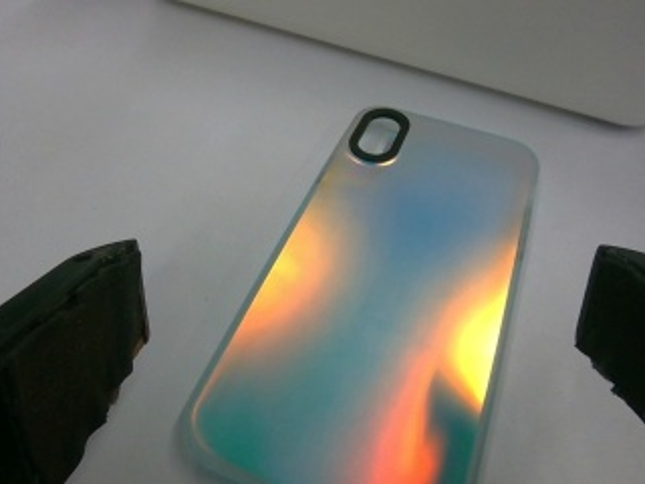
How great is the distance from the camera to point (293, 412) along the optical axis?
12.2 cm

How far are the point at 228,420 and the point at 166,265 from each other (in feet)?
0.185

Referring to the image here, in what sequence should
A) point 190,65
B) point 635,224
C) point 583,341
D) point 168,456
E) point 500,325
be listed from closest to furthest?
point 583,341, point 168,456, point 500,325, point 635,224, point 190,65

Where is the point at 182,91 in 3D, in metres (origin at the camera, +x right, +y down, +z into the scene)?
(-0.064, -0.068, 0.198)

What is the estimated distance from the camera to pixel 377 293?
5.69 inches

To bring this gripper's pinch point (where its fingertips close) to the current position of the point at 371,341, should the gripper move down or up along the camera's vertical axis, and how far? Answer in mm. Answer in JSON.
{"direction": "down", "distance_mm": 23}

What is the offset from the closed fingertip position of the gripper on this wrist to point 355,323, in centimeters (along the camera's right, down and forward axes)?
(0.1, 1.8, 2.5)

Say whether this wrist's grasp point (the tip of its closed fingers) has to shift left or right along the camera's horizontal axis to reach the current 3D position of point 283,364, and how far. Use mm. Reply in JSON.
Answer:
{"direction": "left", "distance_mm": 21}

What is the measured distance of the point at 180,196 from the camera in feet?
0.540

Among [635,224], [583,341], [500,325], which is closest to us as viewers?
[583,341]

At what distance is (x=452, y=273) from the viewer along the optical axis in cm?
15.0

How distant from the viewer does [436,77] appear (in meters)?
0.208

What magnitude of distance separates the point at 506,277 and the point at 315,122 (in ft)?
0.329

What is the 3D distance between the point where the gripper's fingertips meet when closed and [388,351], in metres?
0.034

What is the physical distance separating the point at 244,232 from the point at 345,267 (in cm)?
3.8

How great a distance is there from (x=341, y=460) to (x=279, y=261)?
65 mm

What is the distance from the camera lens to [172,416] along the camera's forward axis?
4.76 inches

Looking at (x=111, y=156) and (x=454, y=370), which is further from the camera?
(x=111, y=156)

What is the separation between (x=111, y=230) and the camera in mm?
155

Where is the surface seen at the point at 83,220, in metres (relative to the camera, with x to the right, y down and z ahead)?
(-0.086, -0.008, 0.157)

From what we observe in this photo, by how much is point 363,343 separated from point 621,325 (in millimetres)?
71

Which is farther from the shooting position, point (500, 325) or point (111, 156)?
point (111, 156)

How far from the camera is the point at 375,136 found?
185 mm

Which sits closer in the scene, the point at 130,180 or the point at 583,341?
the point at 583,341

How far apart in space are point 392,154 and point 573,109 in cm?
8.5

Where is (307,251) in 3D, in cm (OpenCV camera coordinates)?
(-0.5, 0.3, 15.2)

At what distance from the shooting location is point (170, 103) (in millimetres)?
193
